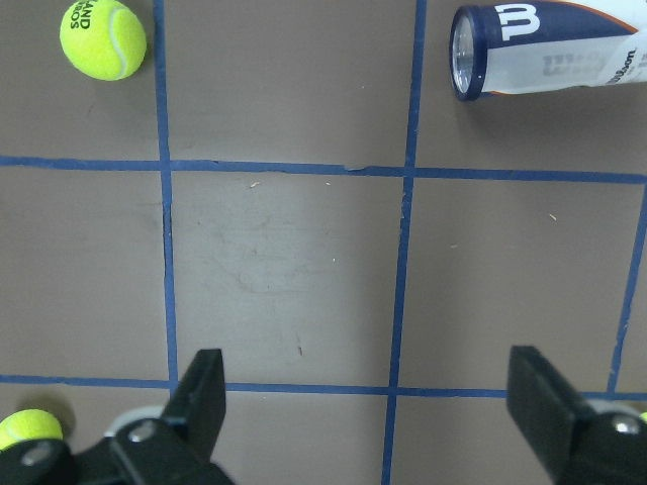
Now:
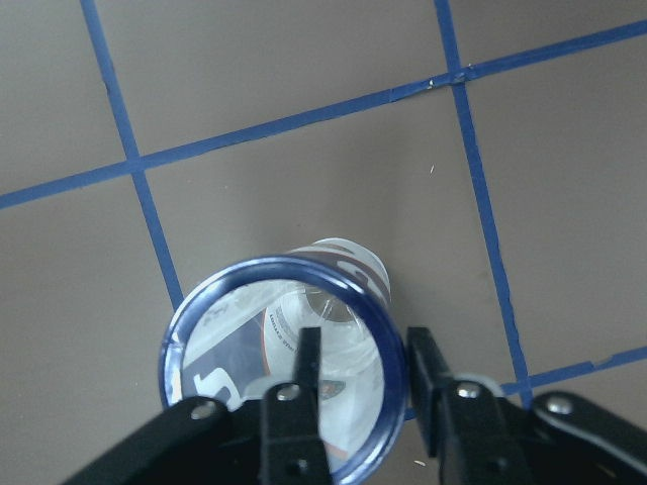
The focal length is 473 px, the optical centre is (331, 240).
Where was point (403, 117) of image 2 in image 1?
out of view
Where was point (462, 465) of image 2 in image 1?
on the gripper
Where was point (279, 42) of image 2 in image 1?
out of view
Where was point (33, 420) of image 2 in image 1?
[269, 93]
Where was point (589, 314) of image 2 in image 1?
out of view
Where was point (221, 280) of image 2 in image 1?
out of view
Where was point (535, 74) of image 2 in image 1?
out of view
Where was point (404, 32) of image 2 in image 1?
out of view
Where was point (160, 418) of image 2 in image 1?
on the gripper
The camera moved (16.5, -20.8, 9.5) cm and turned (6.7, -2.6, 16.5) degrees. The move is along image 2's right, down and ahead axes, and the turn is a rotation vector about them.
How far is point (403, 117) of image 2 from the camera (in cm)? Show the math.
In image 1: out of view, so can't triangulate
Depth by eye ≈ 34.5 cm
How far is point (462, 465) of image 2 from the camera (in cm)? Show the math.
In image 1: it moves with the camera, so can't triangulate
Depth by eye ≈ 8.1 cm
